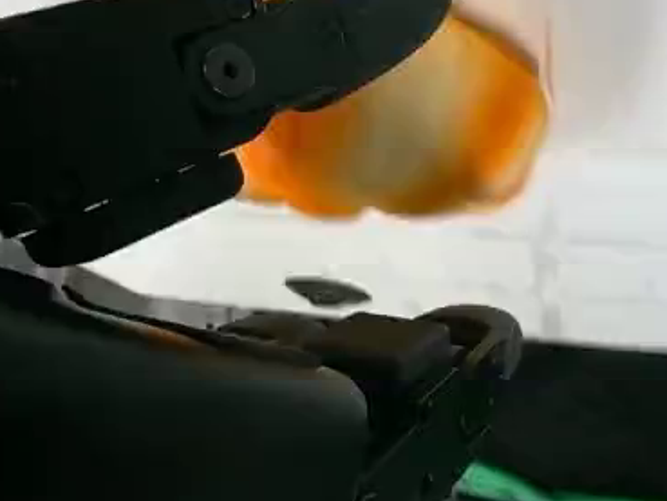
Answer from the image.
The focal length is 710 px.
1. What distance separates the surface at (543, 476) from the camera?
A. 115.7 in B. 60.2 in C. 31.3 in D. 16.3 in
C
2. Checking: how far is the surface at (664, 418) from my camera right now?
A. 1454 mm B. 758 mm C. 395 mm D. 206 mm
B
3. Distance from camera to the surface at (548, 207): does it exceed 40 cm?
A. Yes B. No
B
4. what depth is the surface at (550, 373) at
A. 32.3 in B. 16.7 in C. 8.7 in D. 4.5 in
A
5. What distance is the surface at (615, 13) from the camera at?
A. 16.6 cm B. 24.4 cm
A
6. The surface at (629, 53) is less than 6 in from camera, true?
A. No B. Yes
A
